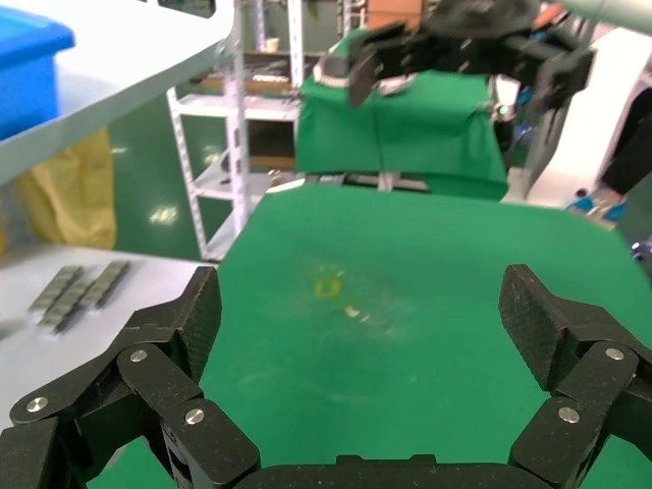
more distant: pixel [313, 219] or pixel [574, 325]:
pixel [313, 219]
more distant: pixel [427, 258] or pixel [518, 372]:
pixel [427, 258]
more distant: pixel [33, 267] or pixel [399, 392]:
pixel [33, 267]
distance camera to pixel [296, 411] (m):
0.438
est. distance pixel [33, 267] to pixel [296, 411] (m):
0.617
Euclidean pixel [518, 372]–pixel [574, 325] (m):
0.414
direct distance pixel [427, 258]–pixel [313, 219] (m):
0.195
